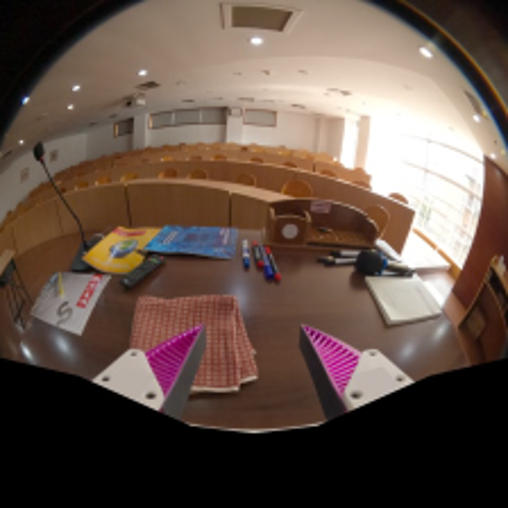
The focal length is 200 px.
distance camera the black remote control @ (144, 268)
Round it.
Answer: 0.45 metres
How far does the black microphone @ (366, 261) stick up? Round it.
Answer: 0.06 metres
